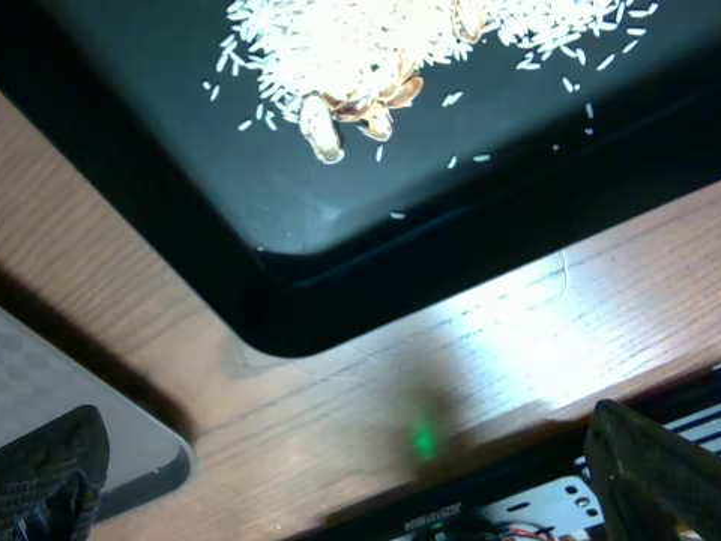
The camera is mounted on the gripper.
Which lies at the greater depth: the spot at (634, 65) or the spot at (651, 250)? spot at (651, 250)
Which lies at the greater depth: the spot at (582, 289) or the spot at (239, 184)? spot at (582, 289)
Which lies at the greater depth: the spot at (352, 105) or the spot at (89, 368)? spot at (89, 368)
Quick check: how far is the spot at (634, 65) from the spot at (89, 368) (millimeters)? 300
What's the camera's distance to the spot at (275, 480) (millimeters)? 344
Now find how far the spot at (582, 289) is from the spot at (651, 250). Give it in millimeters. 35
